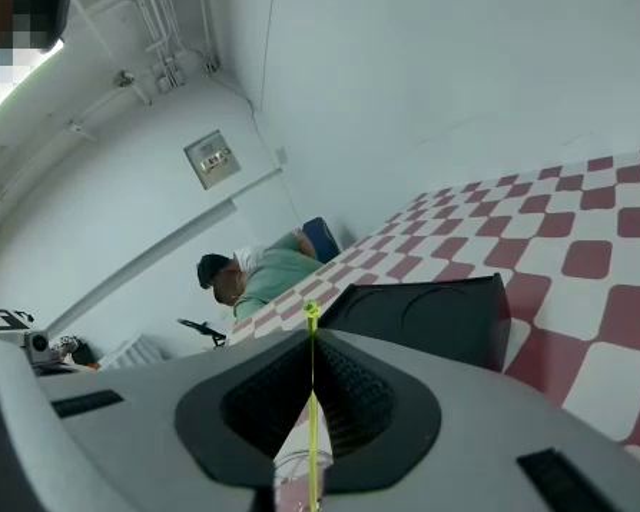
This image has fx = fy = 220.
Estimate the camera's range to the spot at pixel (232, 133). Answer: 214.2 centimeters
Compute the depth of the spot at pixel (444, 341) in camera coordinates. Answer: 20.0 centimeters
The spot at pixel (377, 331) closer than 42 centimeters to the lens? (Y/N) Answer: Y
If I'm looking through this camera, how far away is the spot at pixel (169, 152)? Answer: 195.6 centimeters
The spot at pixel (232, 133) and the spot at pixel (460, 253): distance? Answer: 258.6 centimeters
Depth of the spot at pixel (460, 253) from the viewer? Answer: 40.7 centimeters
